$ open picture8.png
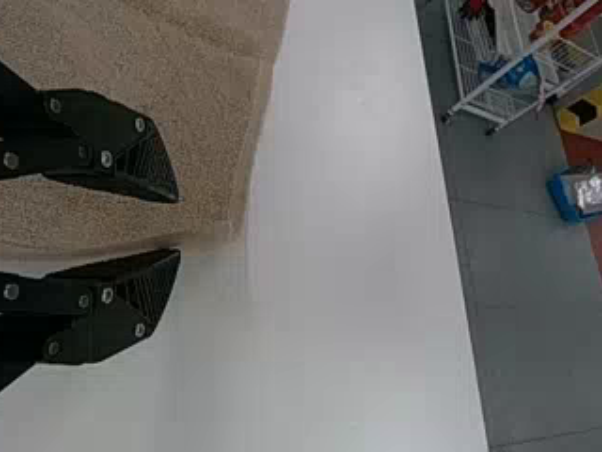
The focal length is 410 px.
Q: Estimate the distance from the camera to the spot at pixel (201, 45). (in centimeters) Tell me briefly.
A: 29.9 cm from the camera.
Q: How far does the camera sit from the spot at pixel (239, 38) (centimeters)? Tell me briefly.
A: Roughly 31.4 cm.
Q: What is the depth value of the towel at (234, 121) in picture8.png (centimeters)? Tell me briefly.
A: Close to 28.7 cm.
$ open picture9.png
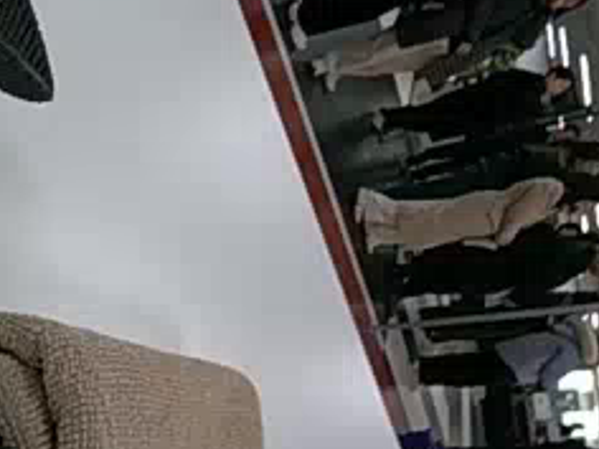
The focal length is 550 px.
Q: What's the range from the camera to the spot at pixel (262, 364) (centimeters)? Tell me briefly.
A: It's about 40.0 cm away.
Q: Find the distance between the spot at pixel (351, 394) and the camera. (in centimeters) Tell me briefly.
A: 57.7 cm or so.
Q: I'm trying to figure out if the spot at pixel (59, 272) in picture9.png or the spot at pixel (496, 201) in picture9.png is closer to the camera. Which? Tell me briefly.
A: Closer: the spot at pixel (59, 272) in picture9.png
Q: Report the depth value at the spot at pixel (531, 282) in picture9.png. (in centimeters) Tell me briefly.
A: It's 367.6 cm away.
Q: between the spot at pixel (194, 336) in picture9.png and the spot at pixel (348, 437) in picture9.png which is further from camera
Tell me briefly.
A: I think the spot at pixel (348, 437) in picture9.png.
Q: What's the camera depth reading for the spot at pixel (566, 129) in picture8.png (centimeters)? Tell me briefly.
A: Maybe 198.2 cm.
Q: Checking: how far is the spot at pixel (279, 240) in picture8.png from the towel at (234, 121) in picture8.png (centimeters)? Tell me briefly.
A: Roughly 8.9 cm in a straight line.
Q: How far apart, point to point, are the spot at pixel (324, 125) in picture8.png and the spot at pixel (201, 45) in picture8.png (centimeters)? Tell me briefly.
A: 10.7 cm or so.
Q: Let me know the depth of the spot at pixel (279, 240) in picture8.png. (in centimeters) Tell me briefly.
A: Estimated at 27.5 cm.
